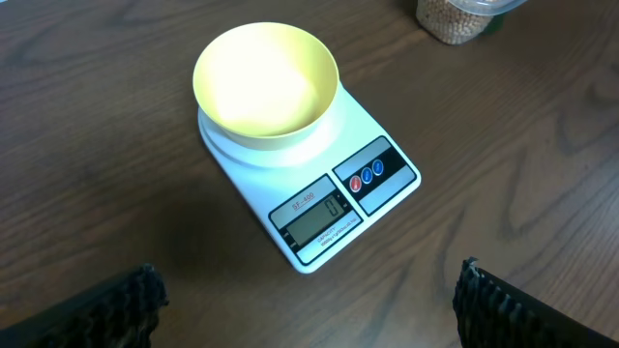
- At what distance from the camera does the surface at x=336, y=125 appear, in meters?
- Approximately 0.305 meters.
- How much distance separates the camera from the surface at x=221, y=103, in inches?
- Approximately 11.3 inches.
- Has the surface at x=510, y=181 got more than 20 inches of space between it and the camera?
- No.
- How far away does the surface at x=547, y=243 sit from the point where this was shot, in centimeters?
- Close to 30.4 centimeters.
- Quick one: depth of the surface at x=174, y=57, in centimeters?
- The depth is 36.5 centimeters.
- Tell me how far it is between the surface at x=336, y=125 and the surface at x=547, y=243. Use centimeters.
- About 23.7 centimeters, straight-line.
